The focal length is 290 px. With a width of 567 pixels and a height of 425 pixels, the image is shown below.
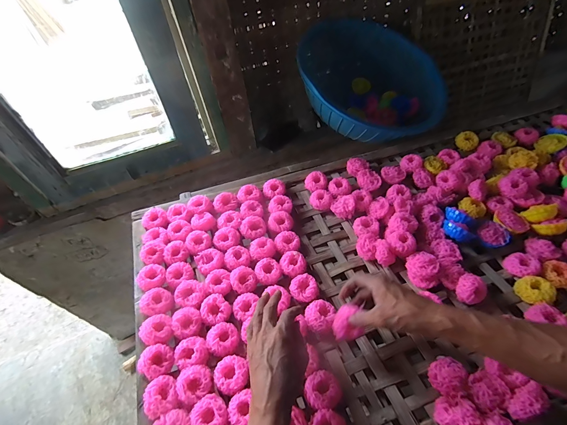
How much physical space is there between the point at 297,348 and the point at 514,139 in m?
0.744

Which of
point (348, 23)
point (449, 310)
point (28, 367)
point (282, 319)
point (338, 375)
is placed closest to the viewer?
point (449, 310)

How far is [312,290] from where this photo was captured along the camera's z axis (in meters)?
0.526

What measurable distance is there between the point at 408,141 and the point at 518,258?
0.396 metres

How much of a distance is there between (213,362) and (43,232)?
0.694m

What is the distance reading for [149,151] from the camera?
2.738ft

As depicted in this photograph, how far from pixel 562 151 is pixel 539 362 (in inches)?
23.36

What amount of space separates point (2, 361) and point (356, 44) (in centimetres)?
197.1

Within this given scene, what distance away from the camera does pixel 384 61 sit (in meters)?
0.909

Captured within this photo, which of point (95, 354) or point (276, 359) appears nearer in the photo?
point (276, 359)

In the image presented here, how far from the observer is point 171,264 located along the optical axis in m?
0.573

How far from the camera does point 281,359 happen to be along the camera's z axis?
370 millimetres

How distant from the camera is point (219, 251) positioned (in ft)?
1.939

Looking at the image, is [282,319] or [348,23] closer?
[282,319]

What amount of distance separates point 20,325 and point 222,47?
1647mm

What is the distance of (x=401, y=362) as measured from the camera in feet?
1.495

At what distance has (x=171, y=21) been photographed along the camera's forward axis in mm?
649

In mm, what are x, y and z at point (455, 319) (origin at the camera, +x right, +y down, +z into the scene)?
(213, 132, 354)

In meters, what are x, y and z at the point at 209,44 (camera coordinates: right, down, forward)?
(-0.179, -0.405, 0.690)

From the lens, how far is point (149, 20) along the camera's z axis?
62.9 cm

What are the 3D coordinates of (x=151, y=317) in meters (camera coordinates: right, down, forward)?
(-0.227, 0.181, 0.494)

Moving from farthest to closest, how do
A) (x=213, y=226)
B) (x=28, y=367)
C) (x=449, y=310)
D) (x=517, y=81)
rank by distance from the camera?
(x=28, y=367)
(x=517, y=81)
(x=213, y=226)
(x=449, y=310)

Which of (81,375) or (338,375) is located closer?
(338,375)
